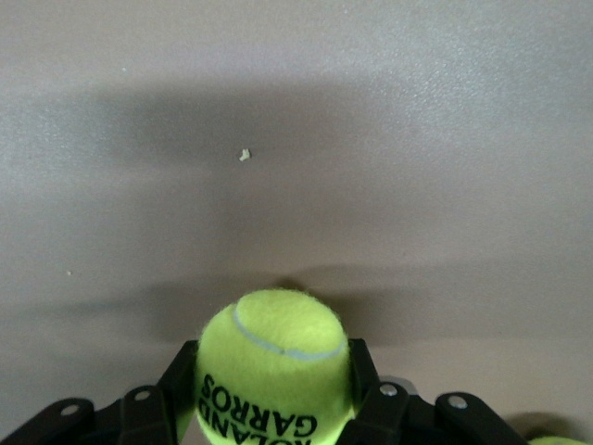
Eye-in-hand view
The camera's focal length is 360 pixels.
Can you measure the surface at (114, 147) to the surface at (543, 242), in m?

That's roughly 0.192 metres.

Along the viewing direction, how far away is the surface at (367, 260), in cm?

The depth is 16.4 centimetres.

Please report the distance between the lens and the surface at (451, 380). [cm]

The depth is 18.0 centimetres.

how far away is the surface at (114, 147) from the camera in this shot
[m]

Approximately 0.156 metres.

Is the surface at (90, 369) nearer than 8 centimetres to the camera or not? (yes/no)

no

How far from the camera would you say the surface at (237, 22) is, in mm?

138 millimetres.

